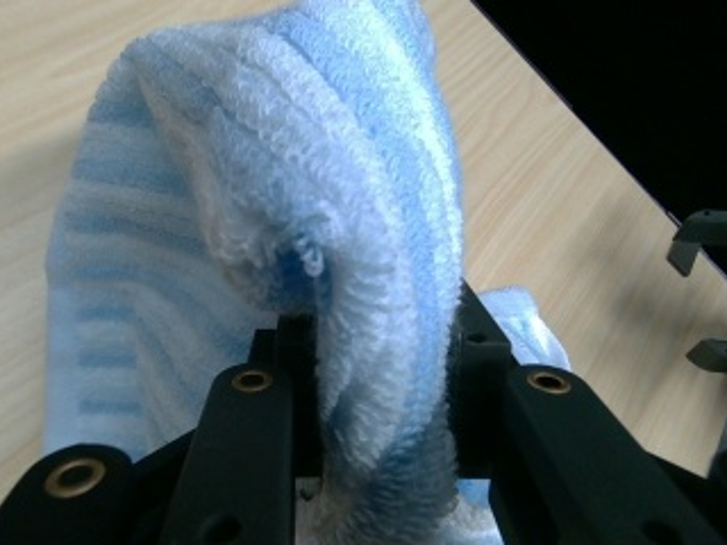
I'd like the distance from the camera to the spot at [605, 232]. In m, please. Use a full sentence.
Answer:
From the viewpoint of this photo, the spot at [605, 232] is 0.375 m away.
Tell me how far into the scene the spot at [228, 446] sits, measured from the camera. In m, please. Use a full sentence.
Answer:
In this image, the depth of the spot at [228, 446] is roughly 0.060 m.
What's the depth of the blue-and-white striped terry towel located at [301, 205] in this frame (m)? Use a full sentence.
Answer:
The distance between the camera and the blue-and-white striped terry towel located at [301, 205] comes out to 0.072 m.
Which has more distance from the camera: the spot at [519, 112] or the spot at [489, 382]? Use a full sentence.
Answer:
Looking at the spot at [489, 382] and the spot at [519, 112], the one further back is the spot at [519, 112].
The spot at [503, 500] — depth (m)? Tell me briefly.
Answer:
The spot at [503, 500] sits 0.074 m from the camera.
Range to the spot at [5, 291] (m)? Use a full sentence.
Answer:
The spot at [5, 291] appears at a camera distance of 0.190 m.
